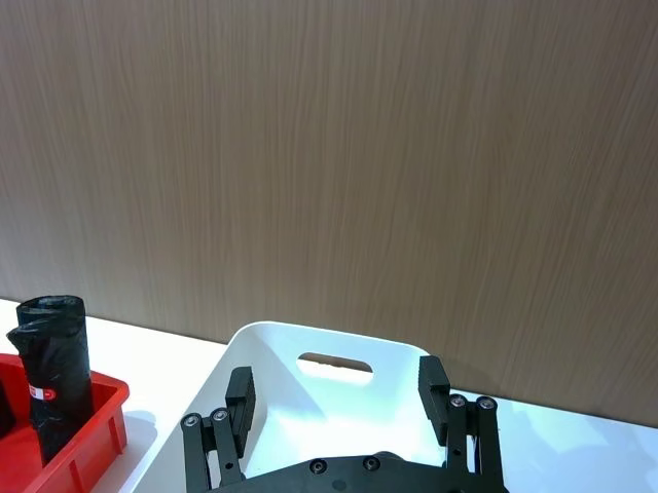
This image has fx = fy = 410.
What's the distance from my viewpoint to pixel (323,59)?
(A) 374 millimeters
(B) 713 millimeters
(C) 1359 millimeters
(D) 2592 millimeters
A
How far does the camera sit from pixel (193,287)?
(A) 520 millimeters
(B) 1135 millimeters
A
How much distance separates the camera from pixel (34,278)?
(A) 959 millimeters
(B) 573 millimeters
B
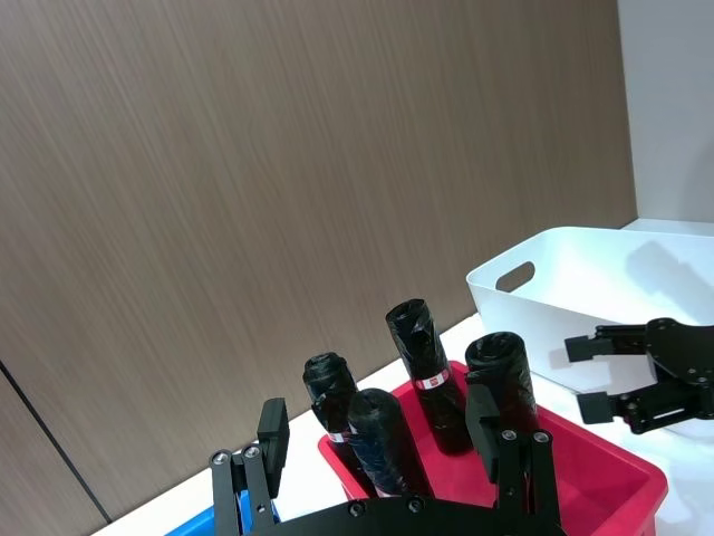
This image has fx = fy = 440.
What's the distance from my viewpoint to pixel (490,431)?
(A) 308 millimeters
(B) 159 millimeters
B
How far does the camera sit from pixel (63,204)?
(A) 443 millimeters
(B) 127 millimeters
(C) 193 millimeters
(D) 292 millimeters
A
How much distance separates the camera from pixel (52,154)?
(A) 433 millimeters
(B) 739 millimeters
A
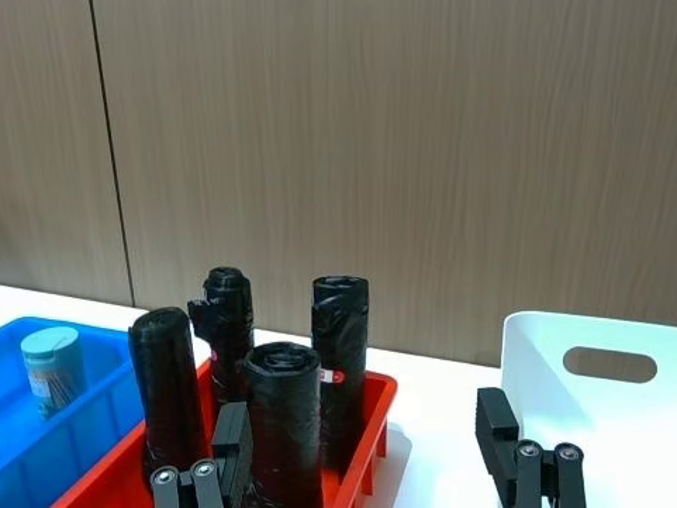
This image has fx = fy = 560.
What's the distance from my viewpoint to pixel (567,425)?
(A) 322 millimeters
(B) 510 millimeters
B
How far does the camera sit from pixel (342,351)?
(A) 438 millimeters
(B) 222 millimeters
A
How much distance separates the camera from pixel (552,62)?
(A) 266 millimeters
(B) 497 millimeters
B
